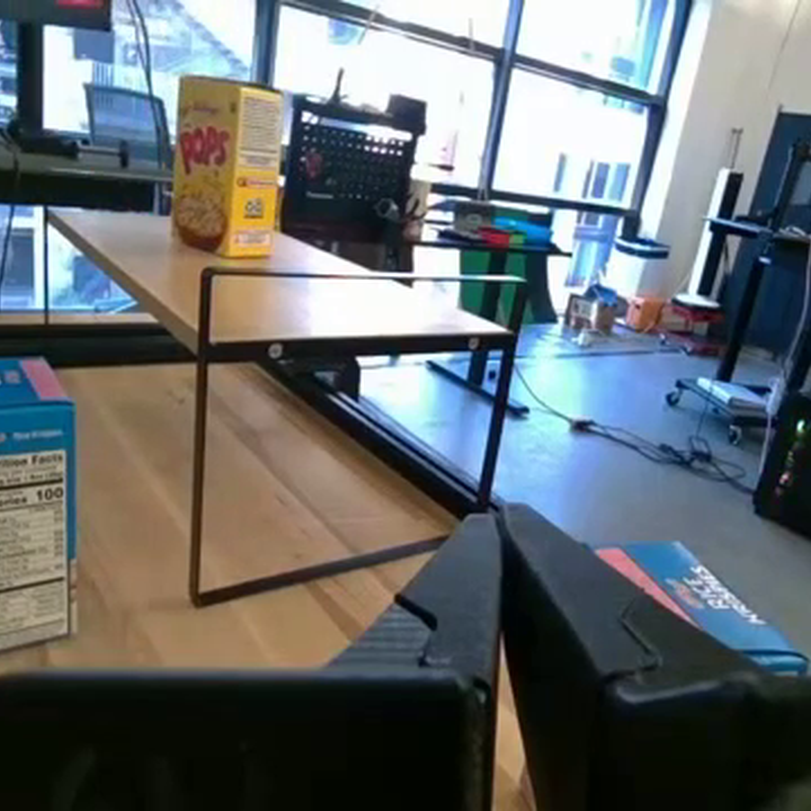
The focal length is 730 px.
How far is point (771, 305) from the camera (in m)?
4.418
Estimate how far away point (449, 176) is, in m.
4.292
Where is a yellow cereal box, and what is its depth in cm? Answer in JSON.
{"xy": [230, 111], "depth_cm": 54.3}
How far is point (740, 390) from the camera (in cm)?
377.3
